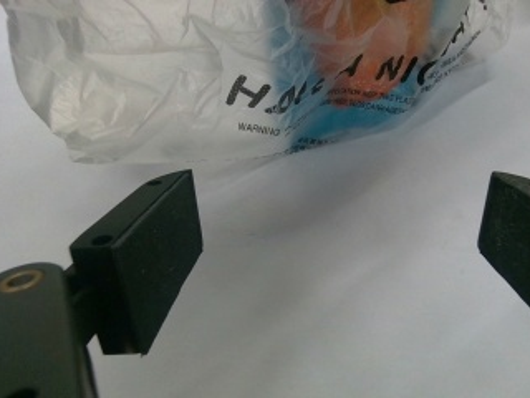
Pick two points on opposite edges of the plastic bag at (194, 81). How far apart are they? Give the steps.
Actual span ≈ 20.5 cm
Endpoints: (19, 81), (439, 81)
Apparent span = 439 - 19 = 420 px
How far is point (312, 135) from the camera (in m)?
0.202
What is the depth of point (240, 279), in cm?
16.6
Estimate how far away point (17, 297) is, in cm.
6.1
